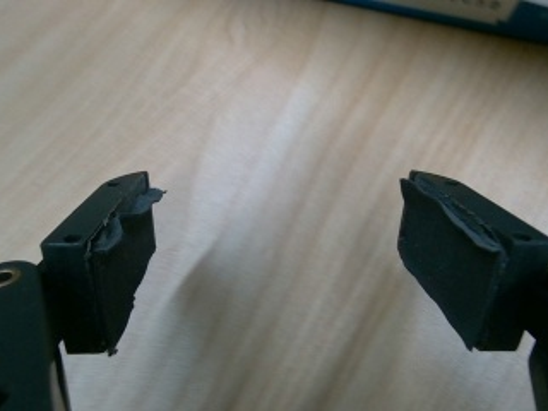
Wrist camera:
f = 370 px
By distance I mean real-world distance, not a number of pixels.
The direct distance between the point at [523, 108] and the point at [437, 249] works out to 3.2 inches.
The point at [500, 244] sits 2.8 inches from the camera.
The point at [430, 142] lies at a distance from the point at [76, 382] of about 5.3 inches.
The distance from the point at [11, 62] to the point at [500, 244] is 7.7 inches.
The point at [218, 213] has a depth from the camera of 4.8 inches.
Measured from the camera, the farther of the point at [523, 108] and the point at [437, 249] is the point at [523, 108].
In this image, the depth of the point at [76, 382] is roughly 4.0 inches.
